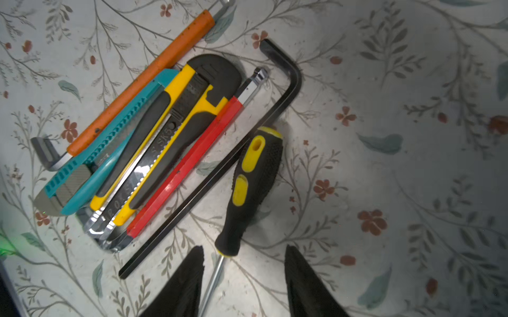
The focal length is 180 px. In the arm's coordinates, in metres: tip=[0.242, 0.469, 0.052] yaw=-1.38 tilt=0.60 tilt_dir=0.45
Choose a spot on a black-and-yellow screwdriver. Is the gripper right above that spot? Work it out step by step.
Black-and-yellow screwdriver: pixel (255, 176)
Where the gripper would land: (251, 233)
Error right in the picture: about 0.007 m
Error up in the picture: about 0.039 m
Picture right, in the arm's axes = (cos(yaw), sin(yaw)) = (cos(-1.38), sin(-1.38)) = (0.190, -0.982)
Picture up, in the arm's axes = (-sin(yaw), cos(yaw)) = (0.982, 0.190)
Move = error right * picture right + error up * picture up = 0.007 * (0.190, -0.982) + 0.039 * (0.982, 0.190) = (0.040, 0.001) m
Target = tip + move = (0.242, 0.469) + (0.040, 0.001) = (0.282, 0.470) m
Distance to move = sqrt(0.040^2 + 0.001^2) = 0.040 m
Lined up (within 0.02 m)? 0.040 >= 0.02, so no
